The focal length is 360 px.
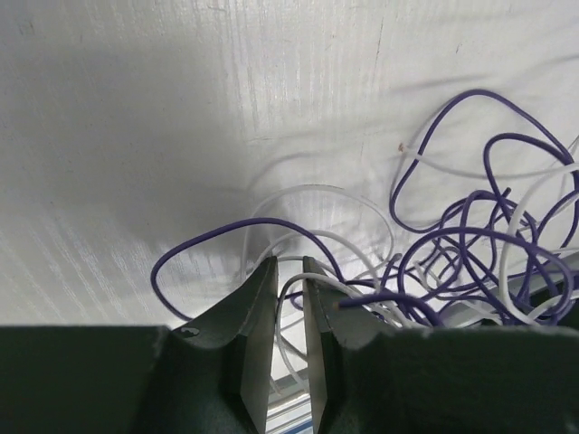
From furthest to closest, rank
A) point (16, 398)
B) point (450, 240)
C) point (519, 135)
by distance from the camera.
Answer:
point (450, 240) → point (519, 135) → point (16, 398)

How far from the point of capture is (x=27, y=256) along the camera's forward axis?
0.11 metres

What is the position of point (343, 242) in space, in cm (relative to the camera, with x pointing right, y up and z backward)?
(2.3, -0.9, -15.8)

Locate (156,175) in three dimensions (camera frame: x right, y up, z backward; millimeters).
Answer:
(-40, 14, -106)

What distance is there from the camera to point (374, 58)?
11.0 centimetres

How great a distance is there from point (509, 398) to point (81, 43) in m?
0.10

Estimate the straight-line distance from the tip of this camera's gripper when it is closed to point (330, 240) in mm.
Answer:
23

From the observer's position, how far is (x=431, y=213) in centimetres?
17.8

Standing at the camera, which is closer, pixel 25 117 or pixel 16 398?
pixel 16 398

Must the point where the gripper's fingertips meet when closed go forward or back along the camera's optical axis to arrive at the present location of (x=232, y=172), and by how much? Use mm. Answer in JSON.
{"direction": "back", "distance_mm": 34}

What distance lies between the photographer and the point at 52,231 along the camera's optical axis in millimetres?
104

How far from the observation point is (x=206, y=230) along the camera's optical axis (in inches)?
4.98

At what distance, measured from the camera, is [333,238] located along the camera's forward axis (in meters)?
0.15

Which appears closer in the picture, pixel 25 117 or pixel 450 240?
pixel 25 117

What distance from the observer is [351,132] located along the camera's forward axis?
125 mm

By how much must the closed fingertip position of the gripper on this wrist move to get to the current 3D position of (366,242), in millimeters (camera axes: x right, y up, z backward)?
(38, 7, -22)

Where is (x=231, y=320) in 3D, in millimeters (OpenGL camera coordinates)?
(-14, -22, -81)

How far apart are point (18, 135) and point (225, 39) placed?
2.20 inches

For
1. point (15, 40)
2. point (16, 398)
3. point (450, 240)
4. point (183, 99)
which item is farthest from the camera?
point (450, 240)

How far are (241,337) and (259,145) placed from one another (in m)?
0.07

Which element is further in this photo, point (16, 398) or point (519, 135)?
point (519, 135)

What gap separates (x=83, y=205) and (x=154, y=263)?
0.03m

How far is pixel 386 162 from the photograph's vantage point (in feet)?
0.46

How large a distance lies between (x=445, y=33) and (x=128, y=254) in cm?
12.8

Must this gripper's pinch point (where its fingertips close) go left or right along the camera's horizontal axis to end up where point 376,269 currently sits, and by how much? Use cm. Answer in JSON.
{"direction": "right", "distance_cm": 4.6}

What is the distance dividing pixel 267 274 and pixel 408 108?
0.257 feet

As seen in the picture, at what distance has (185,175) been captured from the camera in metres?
0.11
